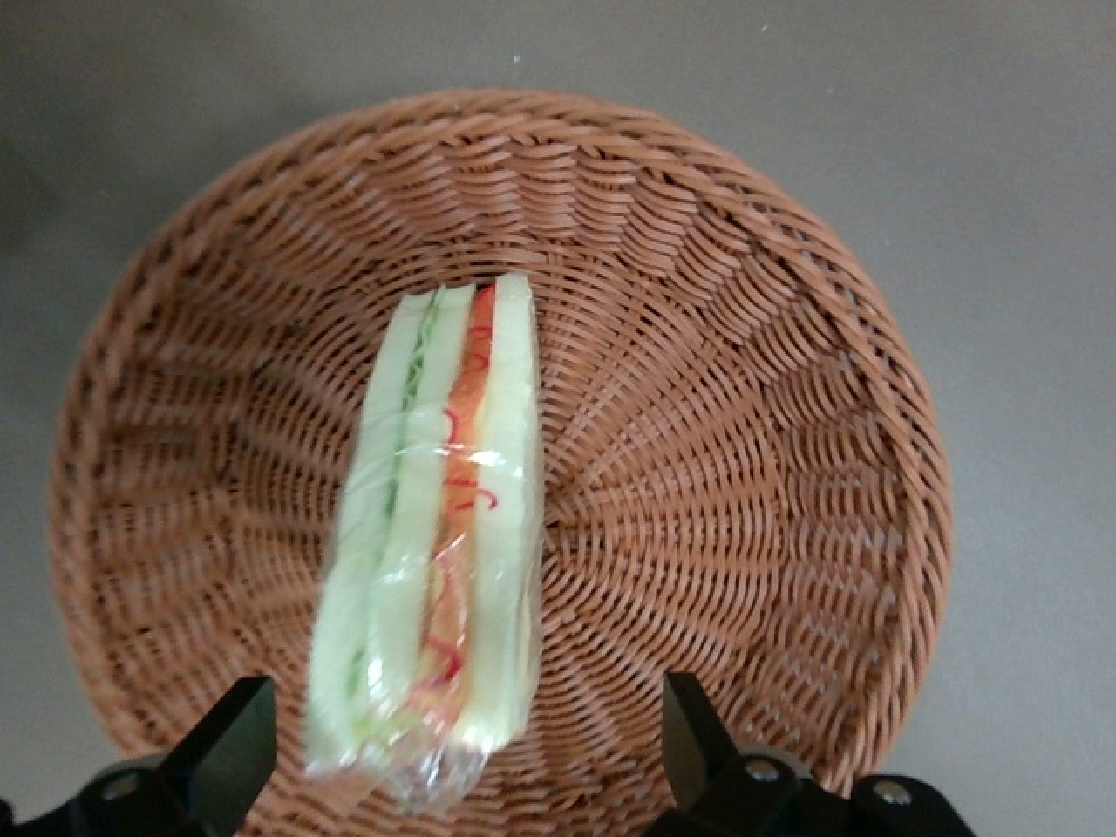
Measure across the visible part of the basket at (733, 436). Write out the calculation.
Actual size ≈ 28.1 cm
Opposite edges: (53, 462), (944, 462)
Size in the image = 944 − 53 = 891 px
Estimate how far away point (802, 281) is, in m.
0.207
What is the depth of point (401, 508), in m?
0.176
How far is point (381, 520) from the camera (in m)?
0.176
